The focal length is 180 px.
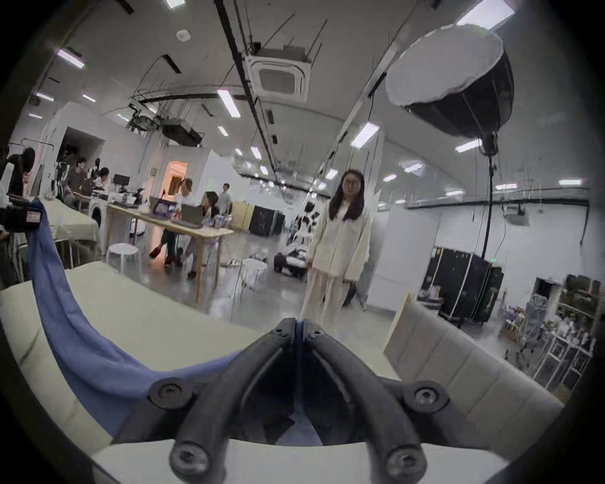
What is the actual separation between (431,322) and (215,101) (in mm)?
7730

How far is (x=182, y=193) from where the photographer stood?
7.341 feet

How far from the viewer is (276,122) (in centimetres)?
607.1

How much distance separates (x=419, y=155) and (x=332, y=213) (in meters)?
6.63

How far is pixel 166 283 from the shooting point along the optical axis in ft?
5.54

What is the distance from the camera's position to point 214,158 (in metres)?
6.02

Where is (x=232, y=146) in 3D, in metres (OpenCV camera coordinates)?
(-3.024, -4.105, 6.653)

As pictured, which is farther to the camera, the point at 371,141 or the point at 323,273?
the point at 371,141

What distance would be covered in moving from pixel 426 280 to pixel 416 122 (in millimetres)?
4384

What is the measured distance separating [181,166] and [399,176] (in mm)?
8739

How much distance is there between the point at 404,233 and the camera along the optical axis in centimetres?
261.4

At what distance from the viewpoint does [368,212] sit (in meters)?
1.34

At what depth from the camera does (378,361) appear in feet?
2.48

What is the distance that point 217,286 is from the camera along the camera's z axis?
2.16 metres

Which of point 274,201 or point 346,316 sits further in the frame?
point 274,201

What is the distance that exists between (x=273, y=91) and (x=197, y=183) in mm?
4686

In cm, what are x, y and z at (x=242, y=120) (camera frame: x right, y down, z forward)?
(-229.5, -461.0, 555.4)

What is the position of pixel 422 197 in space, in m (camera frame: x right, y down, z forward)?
(5.279, -1.973, 6.594)

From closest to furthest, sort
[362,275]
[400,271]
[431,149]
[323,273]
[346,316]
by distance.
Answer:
1. [323,273]
2. [346,316]
3. [400,271]
4. [362,275]
5. [431,149]

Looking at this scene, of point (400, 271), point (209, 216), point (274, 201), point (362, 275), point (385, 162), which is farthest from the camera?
point (274, 201)

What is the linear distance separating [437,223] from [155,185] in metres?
8.99

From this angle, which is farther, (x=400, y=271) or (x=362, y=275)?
(x=362, y=275)

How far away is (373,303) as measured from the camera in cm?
274.6
